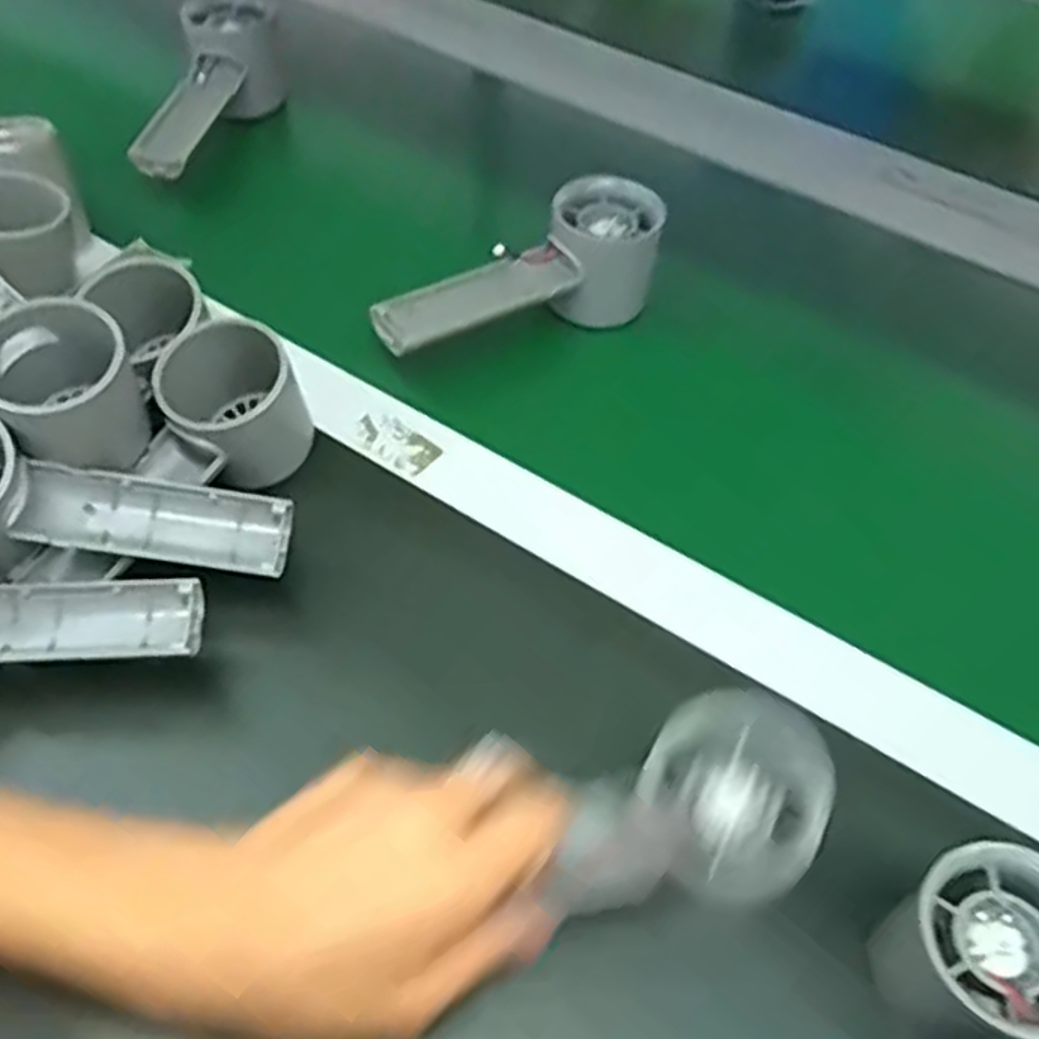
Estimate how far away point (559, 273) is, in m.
0.455
